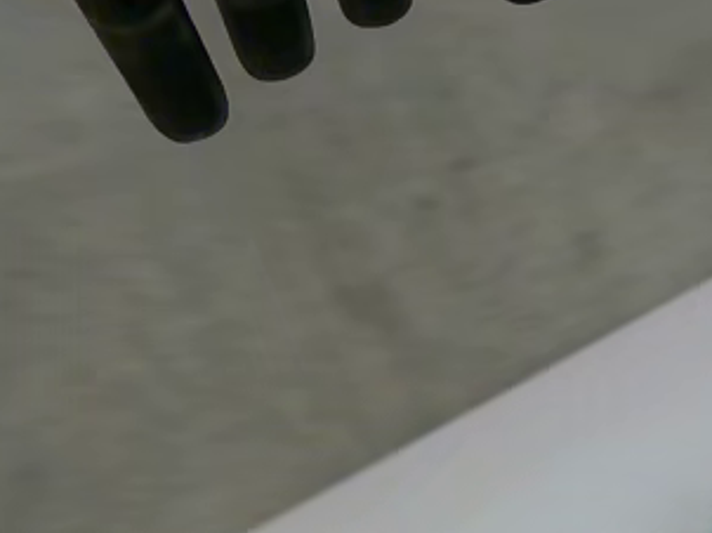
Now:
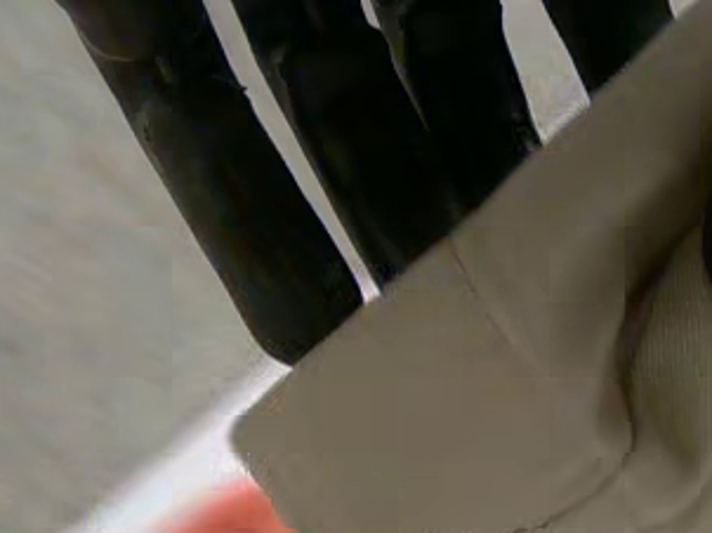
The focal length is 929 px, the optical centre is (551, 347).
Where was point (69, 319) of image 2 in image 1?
[75, 456]
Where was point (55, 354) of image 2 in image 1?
[54, 485]
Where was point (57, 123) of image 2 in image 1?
[108, 290]
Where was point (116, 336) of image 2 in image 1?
[112, 477]
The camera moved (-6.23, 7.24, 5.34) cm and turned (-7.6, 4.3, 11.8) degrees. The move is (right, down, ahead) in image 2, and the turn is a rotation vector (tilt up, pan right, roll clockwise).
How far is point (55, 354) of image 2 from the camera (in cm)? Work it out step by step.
Match in image 1: (54, 485)
Lens distortion: small
Corrected for the turn = (54, 485) rotated by (7.6, -4.3, -11.8) degrees = (-1, 473)
Disparity in y = 473 - 354 = 119 px
Pixels from centre = 473 - 347 = 126 px
Depth = (focal length * move down - pixels from centre * move ahead) / disparity = (929 * 7.24 - 126 * 5.34) / 119 = (6725.96 - 672.84) / 119 = 6053.12 / 119 = 50.9 cm
